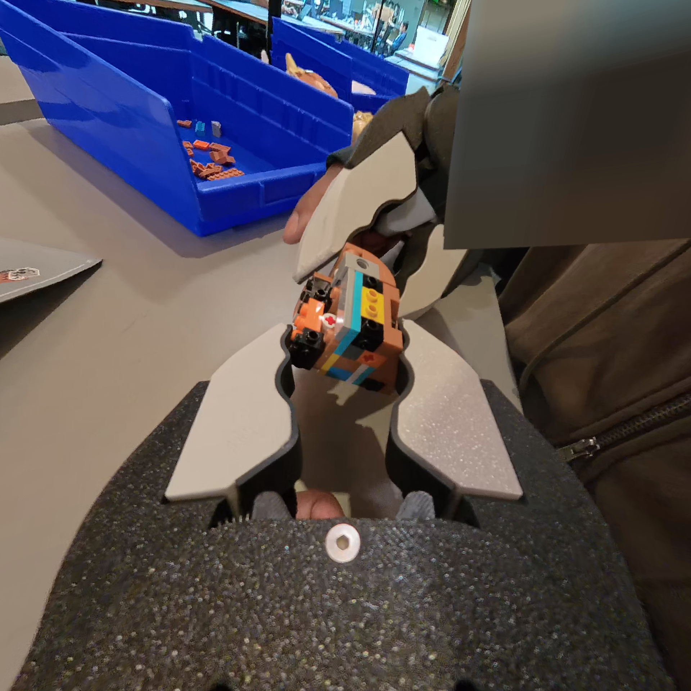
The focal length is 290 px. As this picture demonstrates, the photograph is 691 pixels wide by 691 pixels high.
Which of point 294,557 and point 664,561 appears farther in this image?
point 664,561

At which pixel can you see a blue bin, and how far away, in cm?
[231, 209], 25.6 cm

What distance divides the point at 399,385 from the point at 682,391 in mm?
160

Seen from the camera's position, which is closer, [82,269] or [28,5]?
[82,269]

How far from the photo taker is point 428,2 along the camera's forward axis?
448.4 cm

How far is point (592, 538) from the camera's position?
0.054m

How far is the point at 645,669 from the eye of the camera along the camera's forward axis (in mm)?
40

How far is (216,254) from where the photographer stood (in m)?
0.259

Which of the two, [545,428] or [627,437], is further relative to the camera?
[545,428]

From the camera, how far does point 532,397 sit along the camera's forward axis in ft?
0.775

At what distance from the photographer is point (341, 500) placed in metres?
0.155

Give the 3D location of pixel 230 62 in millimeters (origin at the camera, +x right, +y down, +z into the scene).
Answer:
(-145, -358, 367)

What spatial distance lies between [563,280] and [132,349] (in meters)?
0.325

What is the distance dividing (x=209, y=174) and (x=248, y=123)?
12.2 centimetres

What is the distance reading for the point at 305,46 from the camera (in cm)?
64.4

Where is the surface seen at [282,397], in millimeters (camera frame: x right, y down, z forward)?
(-19, 15, 86)

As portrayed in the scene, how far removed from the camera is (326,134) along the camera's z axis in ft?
1.123

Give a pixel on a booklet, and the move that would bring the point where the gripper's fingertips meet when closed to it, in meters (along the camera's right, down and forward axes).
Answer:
(37, 276), offset (-0.192, -0.033, 0.037)

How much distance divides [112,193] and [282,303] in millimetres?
208
